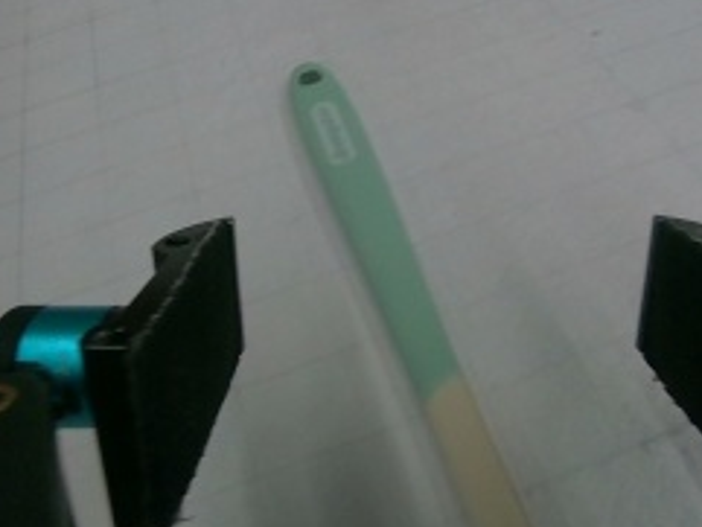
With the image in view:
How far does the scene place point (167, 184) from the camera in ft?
0.57

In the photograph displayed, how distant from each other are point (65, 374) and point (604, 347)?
101 mm

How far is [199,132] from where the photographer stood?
0.601 ft

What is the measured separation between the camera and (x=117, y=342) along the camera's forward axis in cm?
6.8

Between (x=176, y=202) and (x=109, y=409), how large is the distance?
0.354 ft

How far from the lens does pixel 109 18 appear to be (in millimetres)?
222

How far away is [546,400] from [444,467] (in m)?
0.02

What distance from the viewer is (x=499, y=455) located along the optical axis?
0.12m

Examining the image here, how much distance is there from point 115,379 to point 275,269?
0.282 ft

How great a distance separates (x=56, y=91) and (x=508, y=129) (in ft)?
0.47

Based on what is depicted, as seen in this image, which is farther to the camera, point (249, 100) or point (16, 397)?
point (249, 100)

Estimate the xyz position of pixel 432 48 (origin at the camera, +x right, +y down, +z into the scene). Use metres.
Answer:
(0.025, -0.065, 0.188)

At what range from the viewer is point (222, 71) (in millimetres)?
197

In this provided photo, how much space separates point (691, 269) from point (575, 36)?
0.12m

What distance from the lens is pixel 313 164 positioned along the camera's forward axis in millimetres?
169

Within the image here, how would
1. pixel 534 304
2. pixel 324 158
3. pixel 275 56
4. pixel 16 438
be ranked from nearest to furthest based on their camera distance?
pixel 16 438 → pixel 534 304 → pixel 324 158 → pixel 275 56

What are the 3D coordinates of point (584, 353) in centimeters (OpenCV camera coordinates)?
(4.8, 1.8, 12.9)

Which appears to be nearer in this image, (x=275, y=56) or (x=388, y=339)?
(x=388, y=339)

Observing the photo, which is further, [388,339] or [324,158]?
[324,158]

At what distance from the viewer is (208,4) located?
0.22 m

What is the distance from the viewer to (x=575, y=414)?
0.12 m

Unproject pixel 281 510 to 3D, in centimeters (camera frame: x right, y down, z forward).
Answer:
(-1.3, 4.7, 12.2)

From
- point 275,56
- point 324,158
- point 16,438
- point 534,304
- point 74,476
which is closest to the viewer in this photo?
point 16,438
